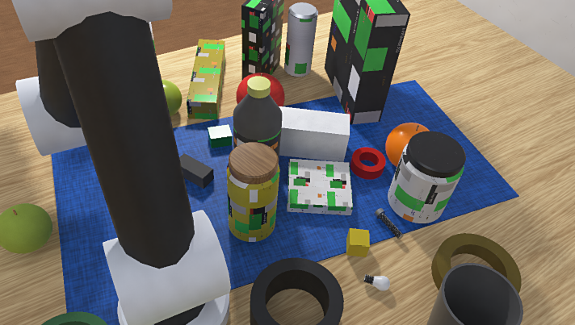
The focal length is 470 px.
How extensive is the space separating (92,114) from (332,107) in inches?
21.38

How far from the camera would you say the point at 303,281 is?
598mm

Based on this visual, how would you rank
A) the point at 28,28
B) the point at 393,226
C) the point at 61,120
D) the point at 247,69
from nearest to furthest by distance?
the point at 28,28 < the point at 61,120 < the point at 393,226 < the point at 247,69

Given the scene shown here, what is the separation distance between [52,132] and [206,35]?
2.111 metres

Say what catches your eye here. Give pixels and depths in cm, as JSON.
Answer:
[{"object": "box", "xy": [364, 43], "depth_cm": 73.0}, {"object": "jar", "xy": [252, 191], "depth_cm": 57.0}, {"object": "block", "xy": [196, 171], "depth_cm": 70.7}, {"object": "bulb", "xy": [378, 281], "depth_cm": 61.1}]

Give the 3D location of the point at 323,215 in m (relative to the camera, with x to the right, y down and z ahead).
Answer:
(0.053, 0.079, 0.696)

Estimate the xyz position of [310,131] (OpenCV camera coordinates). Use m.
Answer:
(0.036, -0.048, 0.730)

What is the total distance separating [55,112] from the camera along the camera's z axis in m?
0.547

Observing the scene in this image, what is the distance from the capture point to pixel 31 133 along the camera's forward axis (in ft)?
1.848

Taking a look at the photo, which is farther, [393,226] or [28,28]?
[393,226]

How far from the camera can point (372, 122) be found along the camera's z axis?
0.846 m

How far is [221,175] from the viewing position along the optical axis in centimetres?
73.6

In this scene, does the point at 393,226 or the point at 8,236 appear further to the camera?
the point at 393,226

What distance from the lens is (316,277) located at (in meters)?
0.576

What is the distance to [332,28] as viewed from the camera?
0.872 meters

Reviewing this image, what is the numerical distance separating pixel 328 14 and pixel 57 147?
2.336 feet

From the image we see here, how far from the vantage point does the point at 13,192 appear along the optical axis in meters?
0.690

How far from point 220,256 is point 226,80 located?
49.6cm
